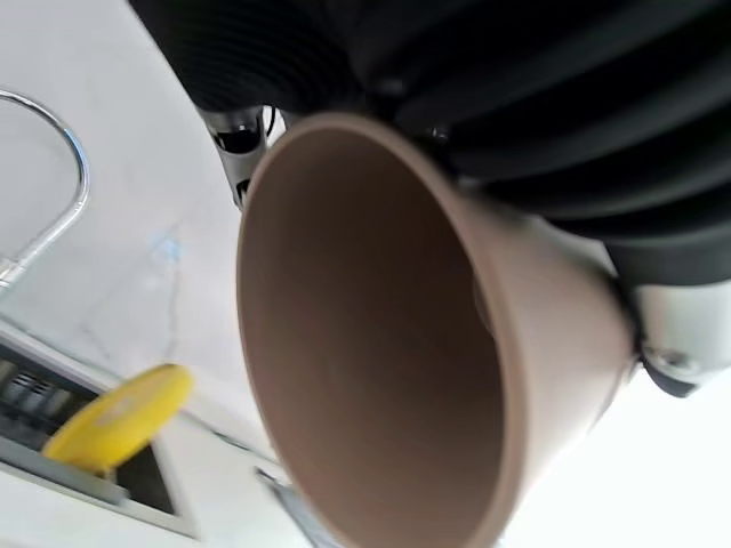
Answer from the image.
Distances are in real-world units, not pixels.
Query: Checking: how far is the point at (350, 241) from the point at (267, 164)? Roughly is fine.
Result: 44 mm.
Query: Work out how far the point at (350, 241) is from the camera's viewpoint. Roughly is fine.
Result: 127 mm.
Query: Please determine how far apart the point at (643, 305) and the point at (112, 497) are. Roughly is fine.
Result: 454 mm.
